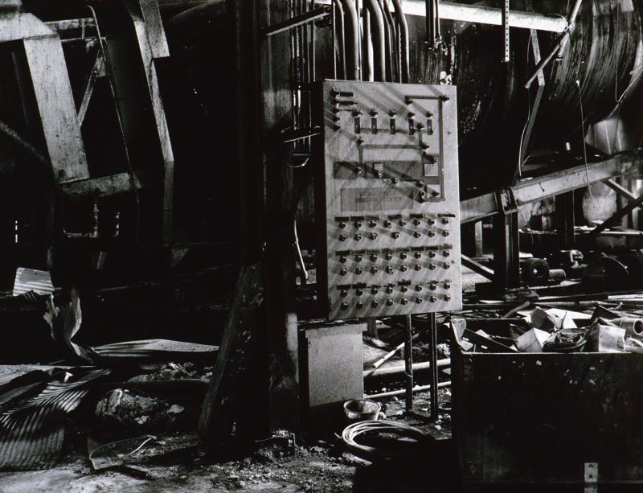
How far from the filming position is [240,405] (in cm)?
350

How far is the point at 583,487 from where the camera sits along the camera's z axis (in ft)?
8.91

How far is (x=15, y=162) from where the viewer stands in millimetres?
4922

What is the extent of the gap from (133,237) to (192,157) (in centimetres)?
88

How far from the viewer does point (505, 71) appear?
6281mm

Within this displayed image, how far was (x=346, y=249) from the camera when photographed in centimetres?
332

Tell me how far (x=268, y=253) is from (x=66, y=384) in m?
1.88

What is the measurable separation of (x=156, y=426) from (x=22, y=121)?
2.78 meters

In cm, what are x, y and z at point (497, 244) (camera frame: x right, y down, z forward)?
(209, -2, 723)

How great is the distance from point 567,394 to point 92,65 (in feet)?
14.1

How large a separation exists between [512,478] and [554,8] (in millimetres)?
5544

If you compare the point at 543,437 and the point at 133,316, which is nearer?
the point at 543,437

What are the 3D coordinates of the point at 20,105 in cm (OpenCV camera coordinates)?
(-241, -113, 488)

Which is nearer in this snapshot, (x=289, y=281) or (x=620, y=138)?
(x=289, y=281)

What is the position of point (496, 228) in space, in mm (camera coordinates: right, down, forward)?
(2052, -217, 7160)

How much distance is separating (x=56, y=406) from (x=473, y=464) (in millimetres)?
2537

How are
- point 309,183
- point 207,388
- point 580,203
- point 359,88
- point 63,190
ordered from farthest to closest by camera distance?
point 580,203 > point 309,183 > point 63,190 > point 207,388 > point 359,88

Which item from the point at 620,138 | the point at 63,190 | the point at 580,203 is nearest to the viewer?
the point at 63,190

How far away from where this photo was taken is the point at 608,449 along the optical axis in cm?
267

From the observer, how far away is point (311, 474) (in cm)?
312

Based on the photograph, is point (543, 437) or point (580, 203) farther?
point (580, 203)

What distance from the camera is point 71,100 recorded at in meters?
4.81

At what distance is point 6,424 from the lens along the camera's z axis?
3588 mm
